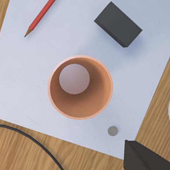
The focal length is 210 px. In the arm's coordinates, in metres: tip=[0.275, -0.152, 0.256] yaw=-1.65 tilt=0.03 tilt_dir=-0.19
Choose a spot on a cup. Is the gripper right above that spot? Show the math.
Cup: pixel (80, 87)
Where the gripper would land: (58, 86)
Gap right in the image ≈ 0.039 m
Gap up in the image ≈ -0.005 m
Image right, in the arm's axes = (cos(yaw), sin(yaw)) = (cos(-1.65), sin(-1.65)) = (-0.079, -0.997)
Image up, in the arm's axes = (-sin(yaw), cos(yaw)) = (0.997, -0.079)
Move = gap right * image right + gap up * image up = 0.039 * (-0.079, -0.997) + (-0.005) * (0.997, -0.079) = (-0.008, -0.038) m
Target = tip + move = (0.275, -0.152) + (-0.008, -0.038) = (0.267, -0.190) m
Distance to move = sqrt((-0.008)^2 + (-0.038)^2) = 0.039 m
Lined up (within 0.02 m)? 0.039 >= 0.02, so no
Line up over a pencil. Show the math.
Pencil: pixel (39, 16)
Where the gripper would land: (58, 86)
Gap right in the image ≈ -0.029 m
Gap up in the image ≈ 0.112 m
Image right, in the arm's axes = (cos(yaw), sin(yaw)) = (cos(-1.65), sin(-1.65)) = (-0.079, -0.997)
Image up, in the arm's axes = (-sin(yaw), cos(yaw)) = (0.997, -0.079)
Move = gap right * image right + gap up * image up = -0.029 * (-0.079, -0.997) + 0.112 * (0.997, -0.079) = (0.114, 0.020) m
Target = tip + move = (0.275, -0.152) + (0.114, 0.020) = (0.389, -0.132) m
Distance to move = sqrt(0.114^2 + 0.020^2) = 0.116 m
Lined up to begin with (within 0.02 m)? 0.116 >= 0.02, so no
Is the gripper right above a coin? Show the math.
Coin: pixel (112, 131)
Where the gripper would land: (58, 86)
Gap right in the image ≈ 0.098 m
Gap up in the image ≈ -0.086 m
Image right, in the arm's axes = (cos(yaw), sin(yaw)) = (cos(-1.65), sin(-1.65)) = (-0.079, -0.997)
Image up, in the arm's axes = (-sin(yaw), cos(yaw)) = (0.997, -0.079)
Move = gap right * image right + gap up * image up = 0.098 * (-0.079, -0.997) + (-0.086) * (0.997, -0.079) = (-0.093, -0.091) m
Target = tip + move = (0.275, -0.152) + (-0.093, -0.091) = (0.182, -0.243) m
Distance to move = sqrt((-0.093)^2 + (-0.091)^2) = 0.130 m
Lined up (within 0.02 m)? 0.130 >= 0.02, so no
